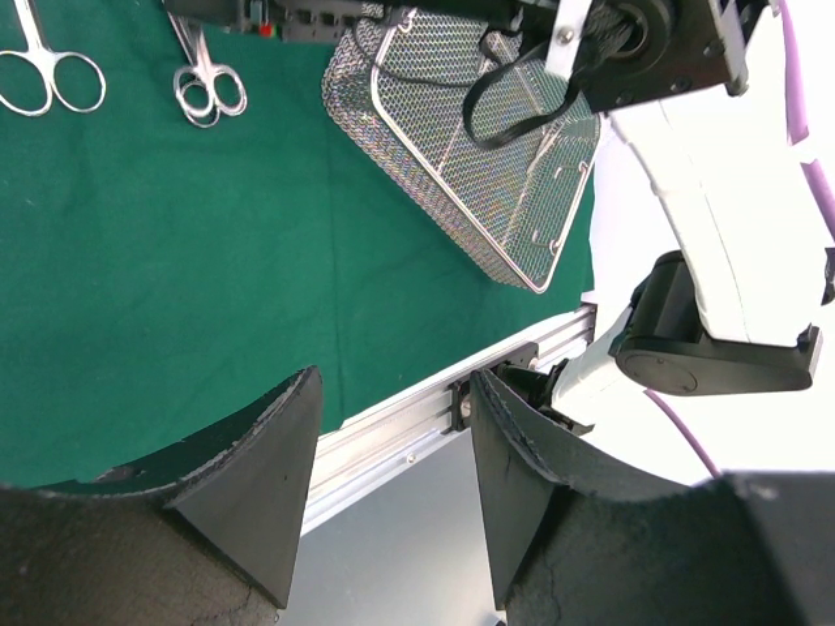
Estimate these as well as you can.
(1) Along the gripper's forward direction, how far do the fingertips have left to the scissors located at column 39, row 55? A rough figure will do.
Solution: about 19cm
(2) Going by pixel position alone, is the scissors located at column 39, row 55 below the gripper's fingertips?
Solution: no
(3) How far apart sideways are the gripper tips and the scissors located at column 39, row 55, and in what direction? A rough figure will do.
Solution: 20cm to the left
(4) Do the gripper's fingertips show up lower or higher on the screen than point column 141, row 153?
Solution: lower
